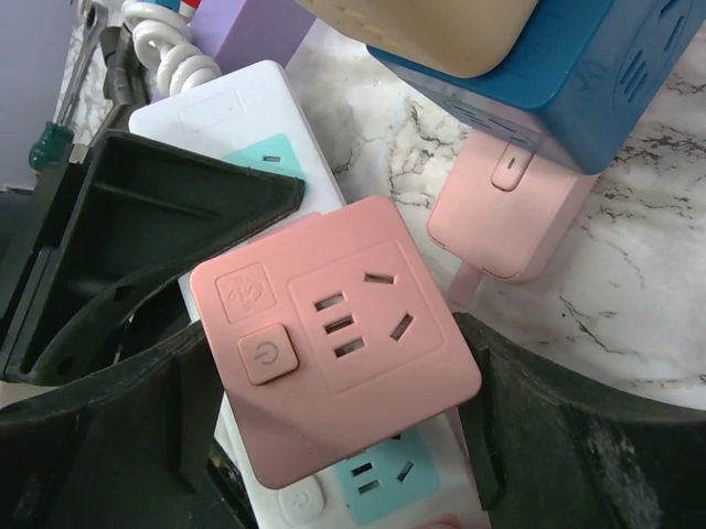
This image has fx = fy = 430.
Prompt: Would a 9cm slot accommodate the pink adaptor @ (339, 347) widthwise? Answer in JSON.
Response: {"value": true}

